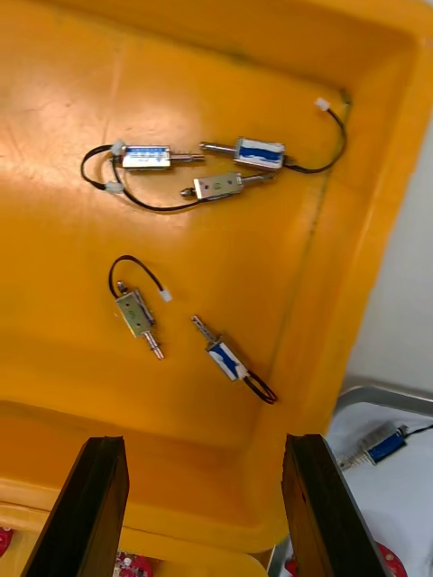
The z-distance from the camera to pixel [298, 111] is 23.4 cm.
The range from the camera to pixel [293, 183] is 24.1 cm.
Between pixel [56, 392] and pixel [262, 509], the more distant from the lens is pixel [56, 392].
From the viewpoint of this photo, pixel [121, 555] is 26.1 cm away.
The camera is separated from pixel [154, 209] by 23.9 cm.
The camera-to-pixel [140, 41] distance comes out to 22.5 cm.
